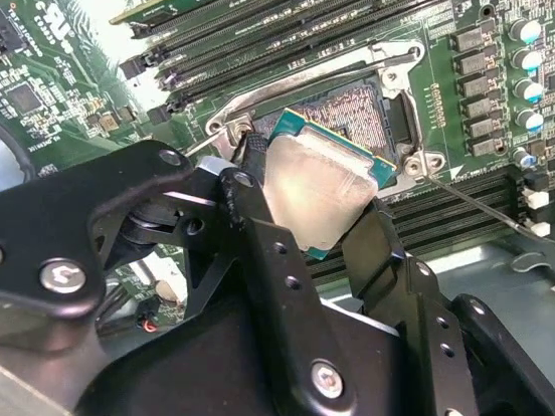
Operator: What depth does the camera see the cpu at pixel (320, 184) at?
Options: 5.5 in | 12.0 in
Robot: 5.5 in
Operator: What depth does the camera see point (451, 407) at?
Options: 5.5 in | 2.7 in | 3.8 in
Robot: 2.7 in
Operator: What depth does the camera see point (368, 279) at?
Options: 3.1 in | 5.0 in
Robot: 5.0 in
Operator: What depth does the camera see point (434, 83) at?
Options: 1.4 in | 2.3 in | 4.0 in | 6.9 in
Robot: 6.9 in
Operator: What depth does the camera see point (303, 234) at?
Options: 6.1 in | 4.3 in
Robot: 6.1 in
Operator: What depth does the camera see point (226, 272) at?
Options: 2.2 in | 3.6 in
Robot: 3.6 in
